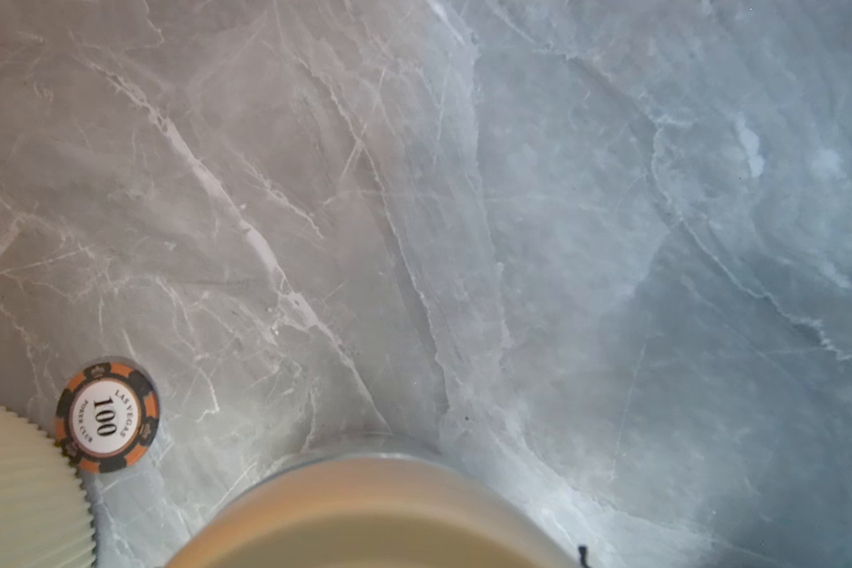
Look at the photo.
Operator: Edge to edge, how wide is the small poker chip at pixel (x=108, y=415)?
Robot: It's about 4.1 cm across.
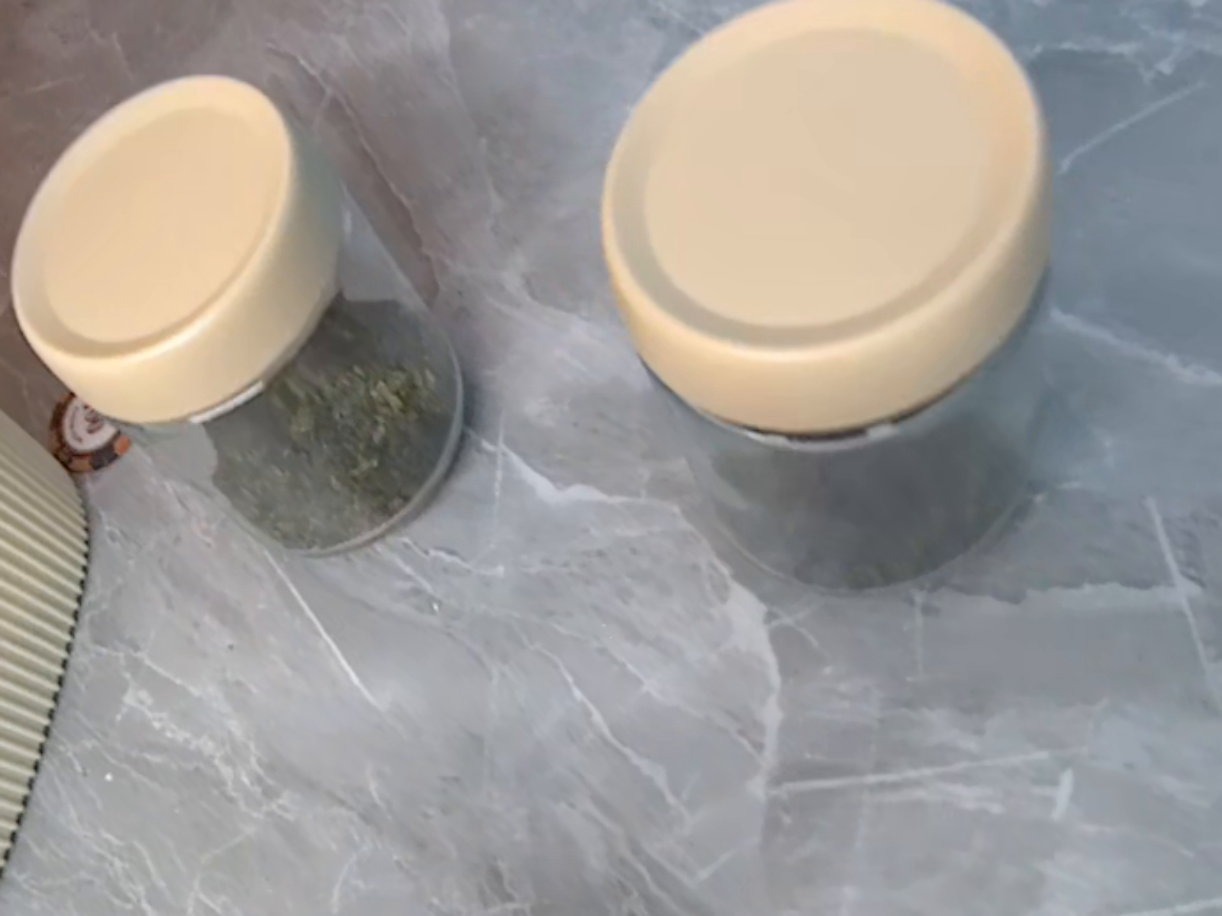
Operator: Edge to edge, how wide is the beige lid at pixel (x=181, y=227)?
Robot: It's about 7.7 cm across.
